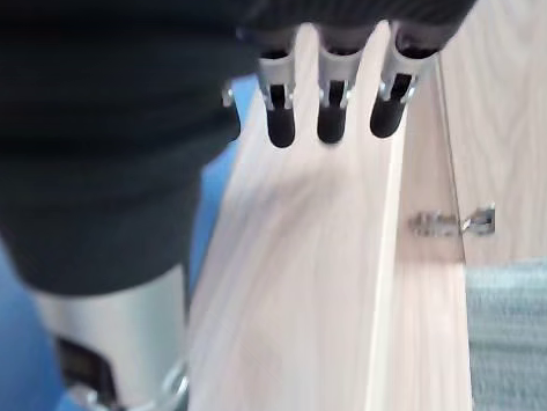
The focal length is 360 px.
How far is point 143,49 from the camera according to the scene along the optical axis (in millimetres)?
47

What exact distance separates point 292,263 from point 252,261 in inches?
0.63

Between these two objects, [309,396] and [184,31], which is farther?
[309,396]

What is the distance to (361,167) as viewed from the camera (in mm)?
172

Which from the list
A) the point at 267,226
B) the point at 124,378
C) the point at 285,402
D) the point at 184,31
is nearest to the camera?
the point at 184,31

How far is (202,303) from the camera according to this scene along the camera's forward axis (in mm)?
137

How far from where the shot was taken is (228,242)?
0.508 ft

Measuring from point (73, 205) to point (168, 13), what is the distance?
2.9cm

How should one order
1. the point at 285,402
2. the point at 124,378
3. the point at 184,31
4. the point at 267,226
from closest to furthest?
the point at 184,31, the point at 124,378, the point at 285,402, the point at 267,226

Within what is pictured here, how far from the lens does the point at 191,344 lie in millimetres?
126

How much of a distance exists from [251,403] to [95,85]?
0.10 meters

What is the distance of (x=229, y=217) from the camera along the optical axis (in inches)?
6.40

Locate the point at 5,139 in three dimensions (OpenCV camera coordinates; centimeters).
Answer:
(-3.6, -0.9, 4.9)

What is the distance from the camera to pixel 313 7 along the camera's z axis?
0.07 m

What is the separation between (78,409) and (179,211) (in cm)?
16.5

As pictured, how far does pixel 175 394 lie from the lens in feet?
0.28

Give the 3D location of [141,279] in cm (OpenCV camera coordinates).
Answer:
(-2.3, 1.3, 6.4)

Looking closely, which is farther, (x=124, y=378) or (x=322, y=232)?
(x=322, y=232)

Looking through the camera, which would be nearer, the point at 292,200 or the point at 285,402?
the point at 285,402

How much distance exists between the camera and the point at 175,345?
7.7cm

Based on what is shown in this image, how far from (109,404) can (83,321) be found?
0.02 metres

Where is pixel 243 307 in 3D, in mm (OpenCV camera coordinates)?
(-11, 39, 135)

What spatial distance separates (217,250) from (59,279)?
9.6cm
